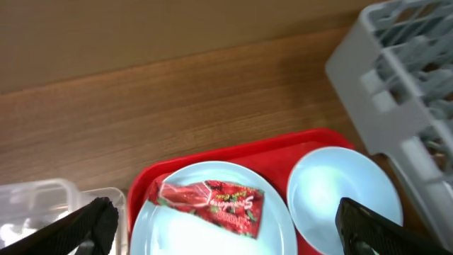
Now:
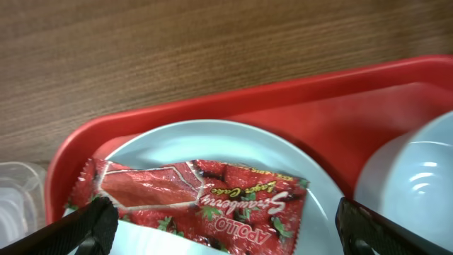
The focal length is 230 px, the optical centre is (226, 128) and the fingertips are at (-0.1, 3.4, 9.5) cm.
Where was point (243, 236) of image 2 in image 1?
[232, 221]
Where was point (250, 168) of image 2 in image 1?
[234, 184]
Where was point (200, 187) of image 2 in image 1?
[209, 194]
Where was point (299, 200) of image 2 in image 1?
[259, 201]
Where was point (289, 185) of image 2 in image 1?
[253, 192]
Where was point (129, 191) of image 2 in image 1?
[174, 197]
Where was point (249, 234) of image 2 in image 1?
[235, 220]
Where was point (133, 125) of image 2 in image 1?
[173, 166]
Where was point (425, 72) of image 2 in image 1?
[315, 136]
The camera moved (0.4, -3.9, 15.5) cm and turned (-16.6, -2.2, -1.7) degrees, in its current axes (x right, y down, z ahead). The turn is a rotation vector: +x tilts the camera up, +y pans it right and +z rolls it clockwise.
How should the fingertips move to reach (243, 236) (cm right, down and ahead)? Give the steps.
Match in image 1: (232, 221)
Lens distortion: small
With the camera's turn undone = (232, 221) rotated by (16.6, 2.2, 1.7) degrees = (239, 150)
Disparity in y = 150 − 236 = -86 px
Pixels from centre = 150 − 128 = 22 px
Depth = (focal length × move down − pixels from centre × move ahead) ÷ disparity = (230 × (-3.9) − 22 × 15.5) ÷ (-86) = (-897 − 341) ÷ (-86) = -1238 ÷ (-86) = 14.4 cm
Right of the camera = (x − centre x) × depth ÷ focal length = (243 − 226) × 14.4 ÷ 230 = 1.1 cm
Down from the camera = (y − centre y) × depth ÷ focal length = (236 − 128) × 14.4 ÷ 230 = 6.8 cm
Offset = (right, down, depth) − fingertips = (1.1, 6.8, 14.4) − (-0.1, 3.4, 9.5) = (1.2, 3.4, 4.9) cm
If I closed now, would that point be between the fingertips? no
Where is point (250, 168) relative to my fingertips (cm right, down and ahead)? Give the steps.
Match in image 1: (234, 184)
Lens distortion: small
With the camera's turn undone = (234, 184) rotated by (16.6, 2.2, 1.7) degrees = (242, 117)
Disparity in y = 117 − 168 = -51 px
Pixels from centre = 117 − 128 = -11 px
Depth = (focal length × move down − pixels from centre × move ahead) ÷ disparity = (230 × (-3.9) − (-11) × 15.5) ÷ (-51) = (-897 − (-170.5)) ÷ (-51) = -726.5 ÷ (-51) = 14.2 cm
Right of the camera = (x − centre x) × depth ÷ focal length = (250 − 226) × 14.2 ÷ 230 = 1.5 cm
Down from the camera = (y − centre y) × depth ÷ focal length = (168 − 128) × 14.2 ÷ 230 = 2.5 cm
Offset = (right, down, depth) − fingertips = (1.5, 2.5, 14.2) − (-0.1, 3.4, 9.5) = (1.6, -0.9, 4.7) cm
If I closed now, would that point be between the fingertips? no
